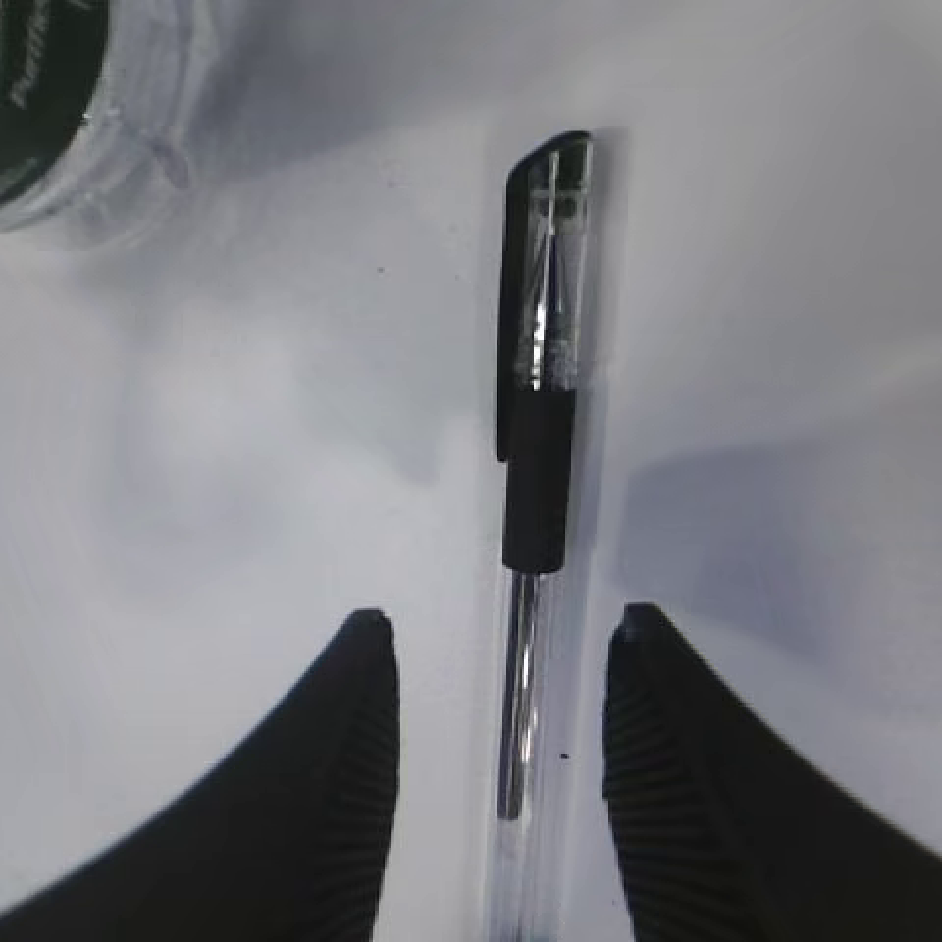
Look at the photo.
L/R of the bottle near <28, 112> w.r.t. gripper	left
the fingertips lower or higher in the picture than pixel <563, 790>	higher
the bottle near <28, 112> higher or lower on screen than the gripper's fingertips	higher
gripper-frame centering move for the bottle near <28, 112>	0.056 m left / 0.060 m up
